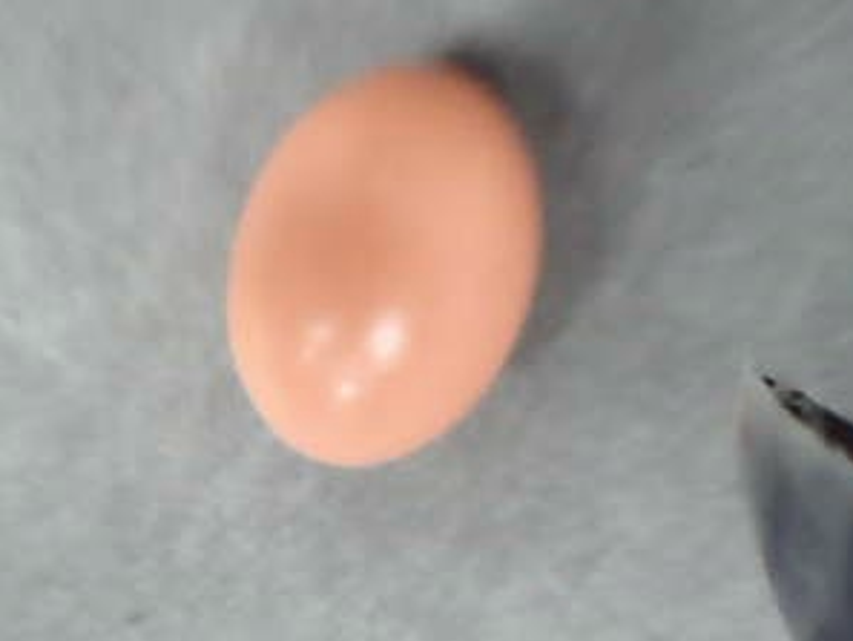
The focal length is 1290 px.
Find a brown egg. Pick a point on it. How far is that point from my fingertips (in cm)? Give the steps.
Where the fingertips would meet: at (317, 404), depth: about 13.4 cm
Brown egg: at (389, 242), depth: about 17.5 cm
Forward = object depth - fingertip depth = 17.5 - 13.4 = 4.1 cm
Right of the fingertips: about 1.0 cm
Down from the fingertips: about -1.4 cm
Distance = sqrt(forward^2 + right^2 + down^2) = sqrt(4.1^2 + 1.0^2 + (-1.4)^2) = 4.4 cm
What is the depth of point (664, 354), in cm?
20.2
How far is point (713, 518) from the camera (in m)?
0.20
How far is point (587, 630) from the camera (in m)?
0.20
